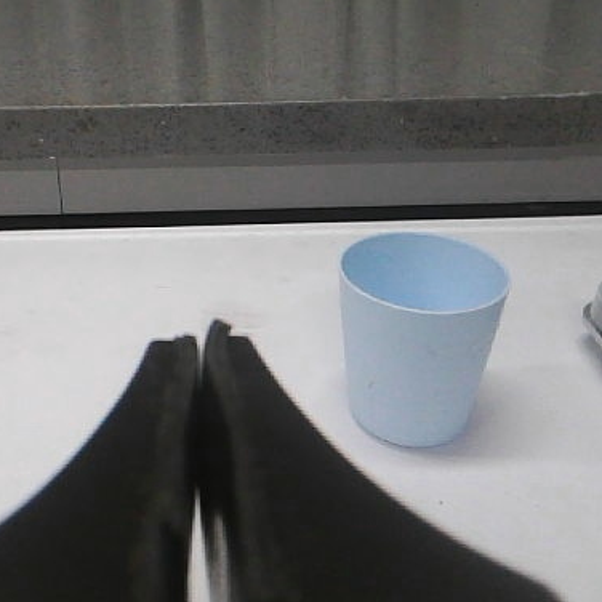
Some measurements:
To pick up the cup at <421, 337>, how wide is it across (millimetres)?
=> About 66 mm.
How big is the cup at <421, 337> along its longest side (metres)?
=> About 0.103 m.
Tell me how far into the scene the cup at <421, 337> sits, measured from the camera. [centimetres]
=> About 33.5 cm.
